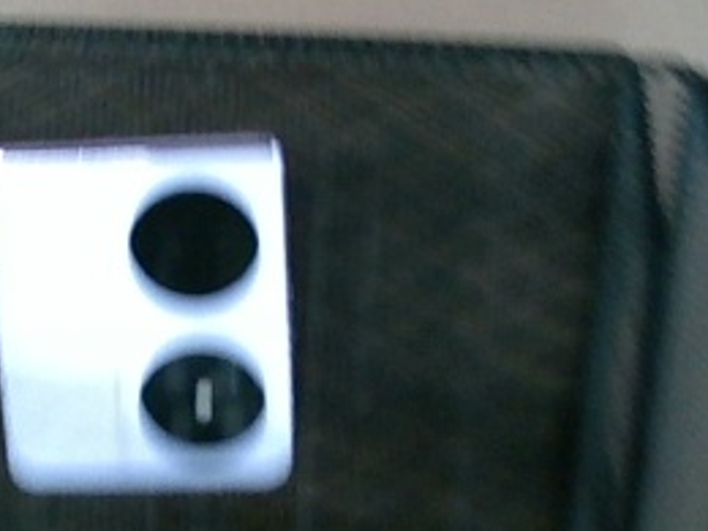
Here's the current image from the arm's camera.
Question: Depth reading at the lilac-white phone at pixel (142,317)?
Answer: 0.278 meters

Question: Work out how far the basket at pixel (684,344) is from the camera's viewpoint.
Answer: 0.273 meters

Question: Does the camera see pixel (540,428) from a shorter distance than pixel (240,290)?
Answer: no

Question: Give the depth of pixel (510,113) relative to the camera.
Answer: 0.327 meters

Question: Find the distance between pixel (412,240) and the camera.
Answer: 0.336 meters

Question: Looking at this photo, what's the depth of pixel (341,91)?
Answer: 0.322 meters

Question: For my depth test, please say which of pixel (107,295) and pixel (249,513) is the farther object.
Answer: pixel (249,513)

